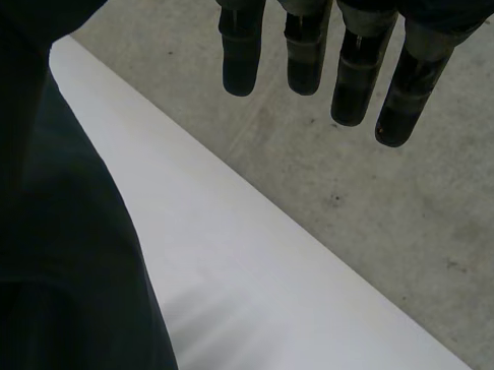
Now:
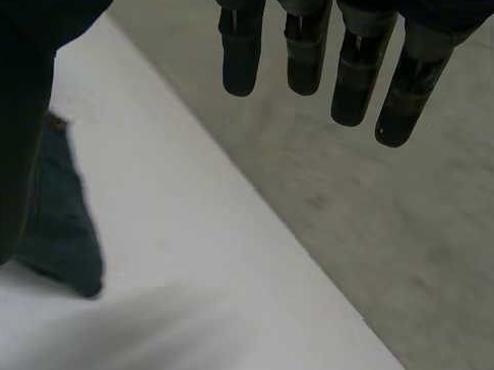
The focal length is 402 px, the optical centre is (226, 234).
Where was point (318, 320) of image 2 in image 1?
[362, 321]
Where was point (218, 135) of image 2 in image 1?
[221, 151]
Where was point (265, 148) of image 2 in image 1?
[272, 157]
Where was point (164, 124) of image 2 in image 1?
[169, 150]
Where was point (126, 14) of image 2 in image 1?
[108, 47]
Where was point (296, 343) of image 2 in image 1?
[350, 349]
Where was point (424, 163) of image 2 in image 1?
[436, 145]
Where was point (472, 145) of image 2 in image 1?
[481, 120]
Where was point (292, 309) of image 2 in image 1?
[336, 315]
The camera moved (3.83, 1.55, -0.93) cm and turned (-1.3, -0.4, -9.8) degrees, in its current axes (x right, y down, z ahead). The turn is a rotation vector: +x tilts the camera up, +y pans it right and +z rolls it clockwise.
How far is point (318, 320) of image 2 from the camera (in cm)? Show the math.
Match in image 1: (362, 321)
Lens distortion: small
Corrected for the turn = (362, 321) rotated by (1.3, 0.4, 9.8) degrees = (348, 334)
Disparity in x = 348 - 318 = 30 px
Pixels from centre = 348 - 226 = 122 px
Depth = (focal length * move right - pixels from centre * move ahead) / disparity = (402 * 3.83 - 122 * (-0.93)) / 30 = (1539.66 - (-113.46)) / 30 = 1653.12 / 30 = 55.1 cm
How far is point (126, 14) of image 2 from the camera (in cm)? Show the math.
Match in image 1: (108, 47)
Lens distortion: small
Corrected for the turn = (108, 47) rotated by (1.3, 0.4, 9.8) degrees = (144, 19)
Disparity in x = 144 - 126 = 18 px
Pixels from centre = 144 - 226 = -82 px
Depth = (focal length * move right - pixels from centre * move ahead) / disparity = (402 * 3.83 - (-82) * (-0.93)) / 18 = (1539.66 - 76.26) / 18 = 1463.4 / 18 = 81.3 cm
